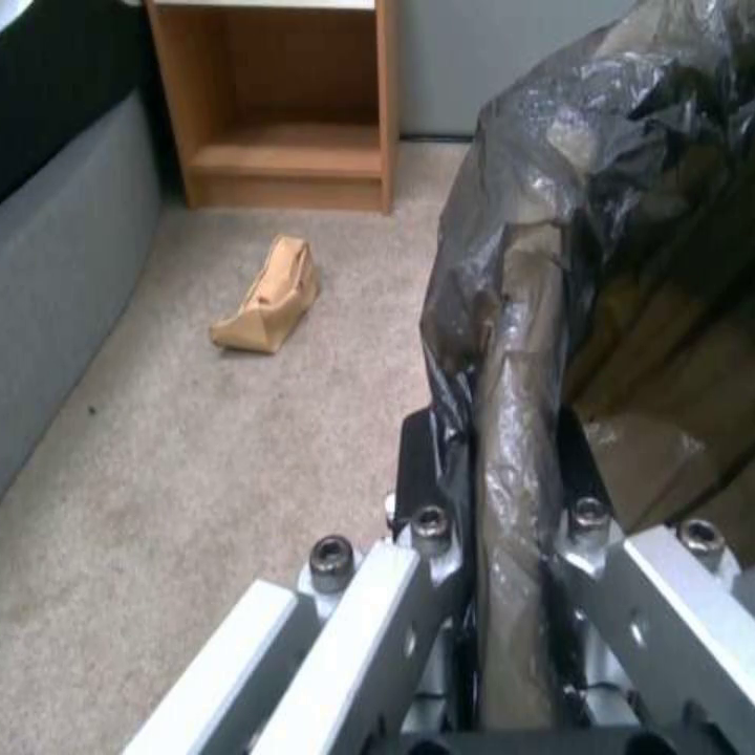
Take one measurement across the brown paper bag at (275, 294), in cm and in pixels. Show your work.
Actual span ≈ 17.1 cm
Endpoints: (237, 348), (309, 249)
Span in pixels = sqrt((309 - 237)^2 + (348 - 249)^2) = 122 px
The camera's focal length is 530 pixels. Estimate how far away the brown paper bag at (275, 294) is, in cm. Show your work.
Distance = focal length * actual span / span in pixels = 530 * 17.1 / 122 = 74.3 cm
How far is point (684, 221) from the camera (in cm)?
16.2
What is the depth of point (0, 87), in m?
0.551
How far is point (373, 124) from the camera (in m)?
1.142
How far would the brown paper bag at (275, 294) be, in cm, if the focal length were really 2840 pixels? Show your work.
Distance = focal length * actual span / span in pixels = 2840 * 17.1 / 122 = 398.1 cm
